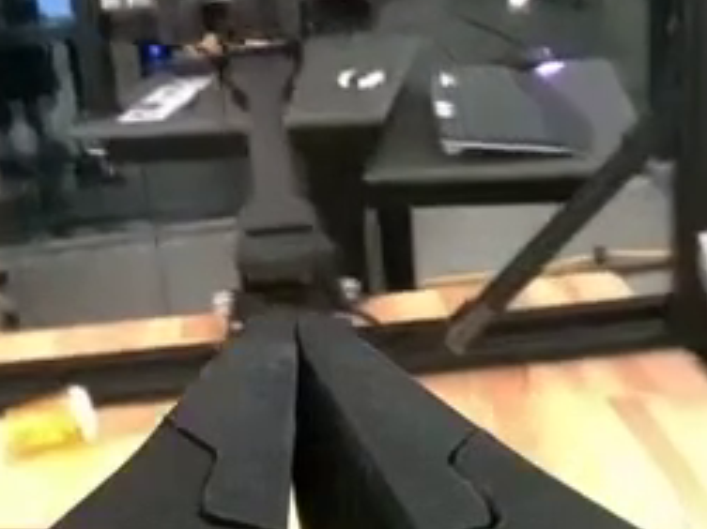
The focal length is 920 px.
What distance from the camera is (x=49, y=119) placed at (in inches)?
140.38

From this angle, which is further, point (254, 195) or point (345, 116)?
point (345, 116)

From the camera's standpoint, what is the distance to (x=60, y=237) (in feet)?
12.131

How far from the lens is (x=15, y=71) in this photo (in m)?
3.480

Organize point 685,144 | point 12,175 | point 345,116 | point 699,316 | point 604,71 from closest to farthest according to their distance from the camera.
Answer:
point 685,144
point 699,316
point 345,116
point 604,71
point 12,175

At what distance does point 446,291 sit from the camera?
1.029 meters

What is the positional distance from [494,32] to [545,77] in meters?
2.271

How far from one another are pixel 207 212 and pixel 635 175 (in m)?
3.051

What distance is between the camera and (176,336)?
0.967m

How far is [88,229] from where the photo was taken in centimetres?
371.6

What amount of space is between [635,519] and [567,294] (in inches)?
13.54

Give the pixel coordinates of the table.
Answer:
(102, 482)

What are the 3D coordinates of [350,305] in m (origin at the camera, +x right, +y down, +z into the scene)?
(-0.007, 0.040, 0.935)

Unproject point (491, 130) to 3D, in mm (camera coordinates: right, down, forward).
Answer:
(183, -186, 1290)

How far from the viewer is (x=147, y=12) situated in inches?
23.04

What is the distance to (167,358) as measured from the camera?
0.917 m

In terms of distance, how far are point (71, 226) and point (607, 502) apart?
10.853 feet

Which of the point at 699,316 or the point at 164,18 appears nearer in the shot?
the point at 164,18
